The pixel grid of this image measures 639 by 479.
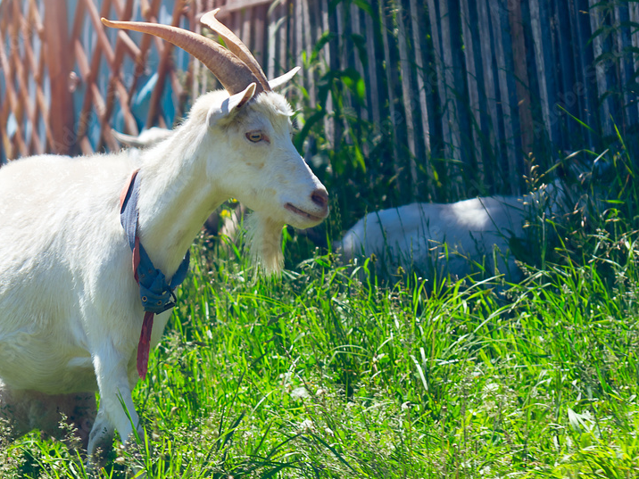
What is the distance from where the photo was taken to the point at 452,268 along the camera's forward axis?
333 inches

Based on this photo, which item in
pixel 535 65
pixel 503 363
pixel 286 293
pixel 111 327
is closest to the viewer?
pixel 111 327

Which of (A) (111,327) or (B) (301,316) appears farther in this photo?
(B) (301,316)

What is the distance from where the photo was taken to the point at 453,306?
702cm

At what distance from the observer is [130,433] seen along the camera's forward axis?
509cm

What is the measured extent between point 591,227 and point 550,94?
1.88 meters

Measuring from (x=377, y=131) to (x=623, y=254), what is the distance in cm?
347

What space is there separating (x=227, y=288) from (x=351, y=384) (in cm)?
164

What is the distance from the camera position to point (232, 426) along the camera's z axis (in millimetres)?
5182

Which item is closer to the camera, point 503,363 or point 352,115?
point 503,363

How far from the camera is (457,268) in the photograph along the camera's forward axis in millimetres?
8444

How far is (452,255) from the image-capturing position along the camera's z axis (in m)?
8.45

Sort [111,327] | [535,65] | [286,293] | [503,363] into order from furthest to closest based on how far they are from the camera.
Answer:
[535,65] > [286,293] > [503,363] > [111,327]

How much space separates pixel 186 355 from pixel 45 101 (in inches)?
441

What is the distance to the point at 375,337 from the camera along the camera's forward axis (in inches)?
258

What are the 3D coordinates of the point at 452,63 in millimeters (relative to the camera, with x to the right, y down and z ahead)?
(837, -1110, 10041)

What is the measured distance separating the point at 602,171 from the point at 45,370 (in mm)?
3758

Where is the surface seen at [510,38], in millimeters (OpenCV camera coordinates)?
(1159, -1221, 9671)

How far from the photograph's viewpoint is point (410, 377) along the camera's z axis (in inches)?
239

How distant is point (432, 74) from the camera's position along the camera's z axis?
33.5 feet

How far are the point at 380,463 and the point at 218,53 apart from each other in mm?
1444

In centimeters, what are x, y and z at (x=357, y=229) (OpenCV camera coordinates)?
(22, -6, 905)
